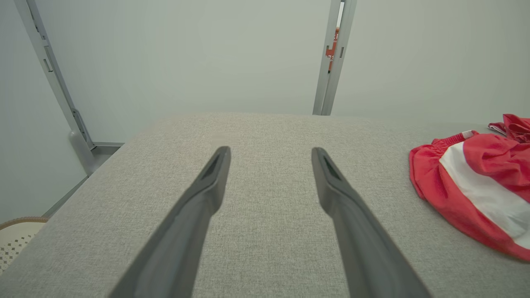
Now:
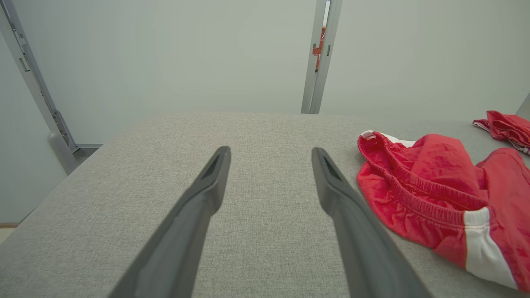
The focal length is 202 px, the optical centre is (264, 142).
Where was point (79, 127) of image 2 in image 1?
[96, 126]
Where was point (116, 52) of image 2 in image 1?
[134, 54]
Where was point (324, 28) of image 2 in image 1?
[337, 29]
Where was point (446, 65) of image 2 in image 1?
[461, 67]
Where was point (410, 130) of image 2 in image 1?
[426, 133]
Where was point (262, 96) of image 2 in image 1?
[274, 97]
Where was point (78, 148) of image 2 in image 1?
[95, 146]
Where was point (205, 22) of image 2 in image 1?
[220, 25]
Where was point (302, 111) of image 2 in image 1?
[314, 113]
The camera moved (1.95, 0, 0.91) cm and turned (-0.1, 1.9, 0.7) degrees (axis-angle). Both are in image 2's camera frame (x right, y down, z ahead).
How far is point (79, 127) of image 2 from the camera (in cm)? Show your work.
Match in image 1: (96, 126)
Lens distortion: too large to triangulate
Estimated depth ≈ 80.6 cm
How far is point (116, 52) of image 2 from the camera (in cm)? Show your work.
Match in image 1: (134, 54)
Lens distortion: small
Without the rotation = (134, 54) rotated by (0.1, -1.9, -0.7) degrees = (123, 53)
Shift in x = 123 − 116 = 7 px, too small to triangulate
Estimated depth ≈ 67.2 cm
